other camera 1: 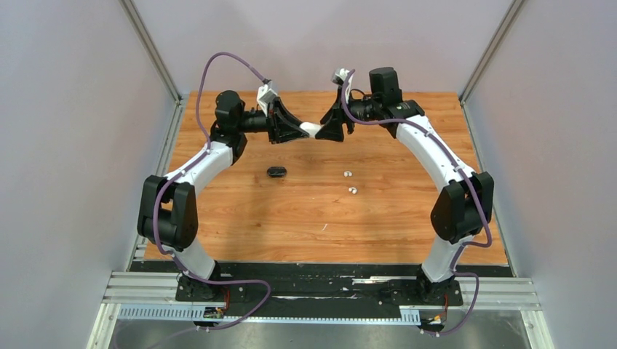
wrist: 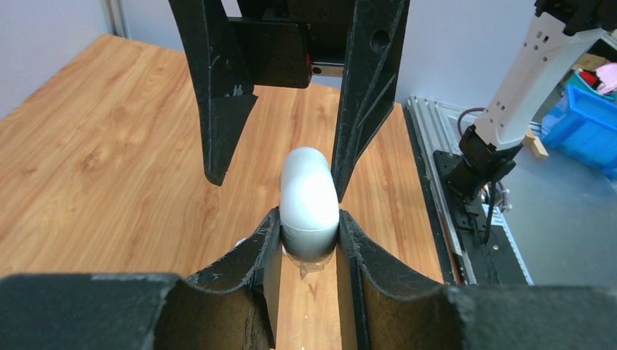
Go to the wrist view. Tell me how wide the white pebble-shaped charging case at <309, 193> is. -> Looks like 0.023 meters.
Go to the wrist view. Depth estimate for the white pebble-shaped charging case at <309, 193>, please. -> That's 0.125 meters.
